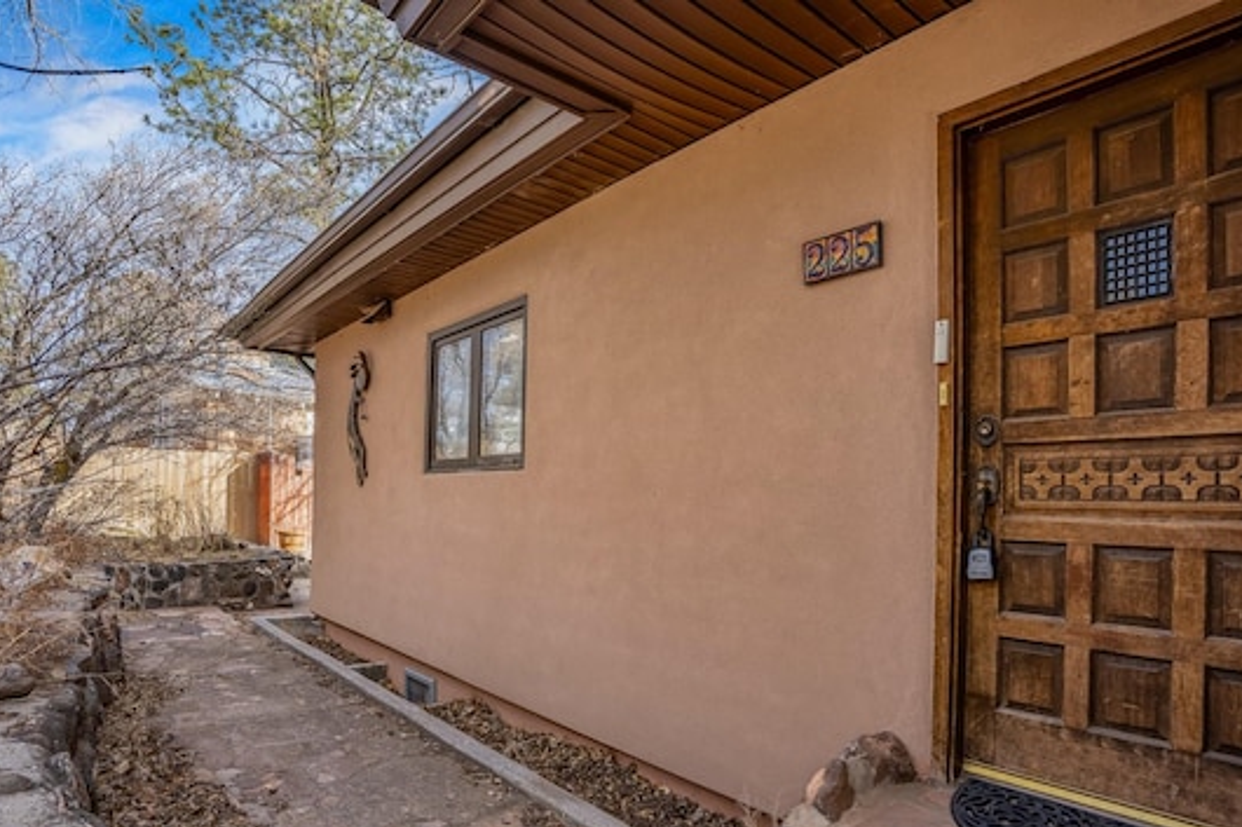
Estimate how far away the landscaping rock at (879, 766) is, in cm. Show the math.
Opposite edges: (847, 770), (912, 756)
Actual size ≈ 20.5 cm
Apparent size = √((912 - 847)² + (770 - 756)²) = 66 px
Focal length ≈ 720 px
Distance from the camera = focal length × actual size / apparent size = 720 × 20.5 / 66 = 223.6 cm
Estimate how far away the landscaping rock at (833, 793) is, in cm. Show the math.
Opposite edges: (845, 763), (810, 808)
Actual size ≈ 16.6 cm
Apparent size = √((845 - 810)² + (808 - 763)²) = 57 px
Distance from the camera = focal length × actual size / apparent size = 720 × 16.6 / 57 = 209.7 cm
